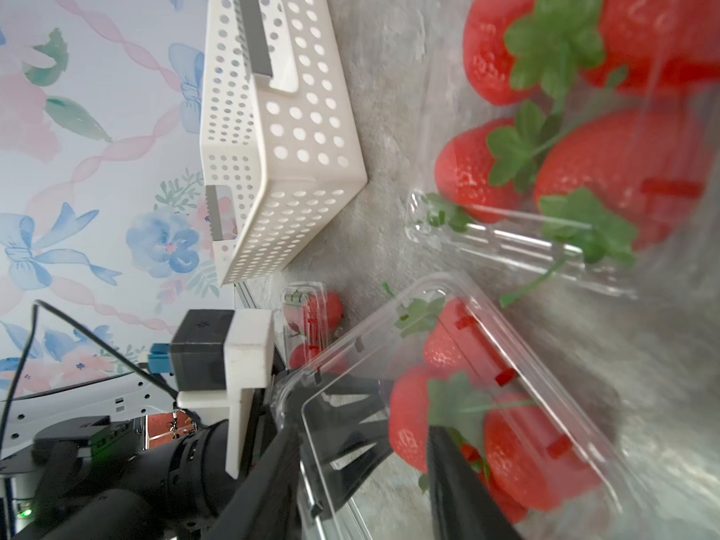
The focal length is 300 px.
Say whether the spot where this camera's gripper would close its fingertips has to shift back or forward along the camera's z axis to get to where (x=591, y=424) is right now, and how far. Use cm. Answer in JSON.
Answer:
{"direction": "forward", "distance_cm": 2.4}

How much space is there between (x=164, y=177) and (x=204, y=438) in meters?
0.58

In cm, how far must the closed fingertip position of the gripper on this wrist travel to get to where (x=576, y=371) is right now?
9.1

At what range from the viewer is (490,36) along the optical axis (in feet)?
0.34

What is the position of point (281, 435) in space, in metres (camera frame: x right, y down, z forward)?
(-0.023, 0.045, 0.089)

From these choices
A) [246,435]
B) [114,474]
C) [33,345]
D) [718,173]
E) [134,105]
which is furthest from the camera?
[33,345]

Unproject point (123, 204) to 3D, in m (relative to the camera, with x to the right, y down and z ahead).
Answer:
(-0.459, -0.118, 0.600)

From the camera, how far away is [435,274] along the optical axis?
0.19 metres

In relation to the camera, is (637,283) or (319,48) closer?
(637,283)

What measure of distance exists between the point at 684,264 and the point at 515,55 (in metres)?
0.08

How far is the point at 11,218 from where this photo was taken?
0.52 metres

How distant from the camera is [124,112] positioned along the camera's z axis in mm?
549

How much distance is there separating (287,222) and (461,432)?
19.6 cm

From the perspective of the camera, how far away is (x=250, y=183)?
46.9 centimetres

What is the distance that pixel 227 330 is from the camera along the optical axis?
0.16m

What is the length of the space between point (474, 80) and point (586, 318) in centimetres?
9.7

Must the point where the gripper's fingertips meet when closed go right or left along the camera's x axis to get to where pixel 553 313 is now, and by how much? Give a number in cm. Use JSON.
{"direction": "right", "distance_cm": 7.9}

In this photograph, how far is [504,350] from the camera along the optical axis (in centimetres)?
14.0

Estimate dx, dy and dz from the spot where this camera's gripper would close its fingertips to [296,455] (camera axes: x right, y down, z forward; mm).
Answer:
(-22, 2, -3)

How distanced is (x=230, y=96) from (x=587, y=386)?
1.419 ft

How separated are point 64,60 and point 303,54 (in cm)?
52.3

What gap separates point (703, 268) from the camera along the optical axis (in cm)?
9.0

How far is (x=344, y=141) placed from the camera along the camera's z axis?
0.23 meters

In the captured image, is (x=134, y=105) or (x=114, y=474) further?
(x=134, y=105)

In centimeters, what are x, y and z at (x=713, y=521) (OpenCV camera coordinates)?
(11.2, 7.4, 9.3)

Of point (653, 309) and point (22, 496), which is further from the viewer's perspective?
point (22, 496)

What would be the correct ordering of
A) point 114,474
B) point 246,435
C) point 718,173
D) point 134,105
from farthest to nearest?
point 134,105, point 114,474, point 246,435, point 718,173
